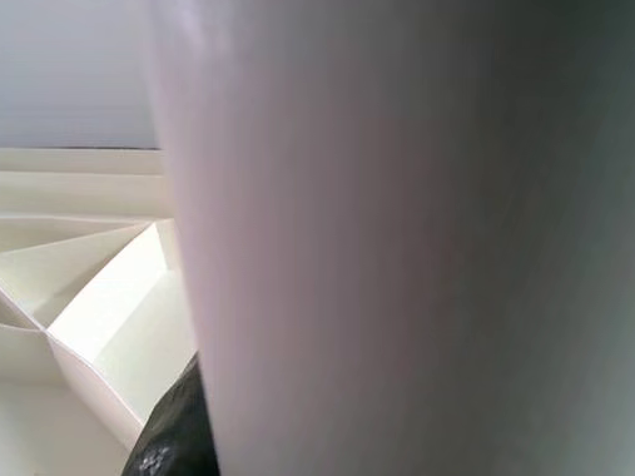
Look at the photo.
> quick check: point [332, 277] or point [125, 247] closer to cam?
point [332, 277]
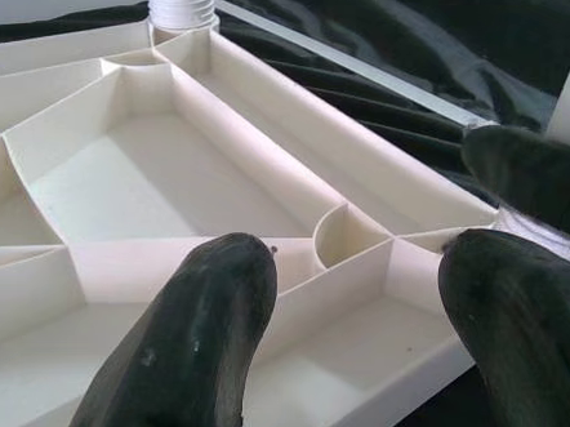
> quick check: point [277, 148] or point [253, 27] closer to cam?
point [277, 148]
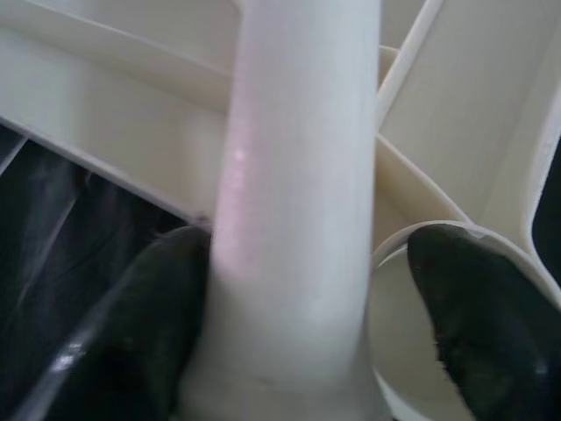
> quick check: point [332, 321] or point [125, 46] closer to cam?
point [332, 321]
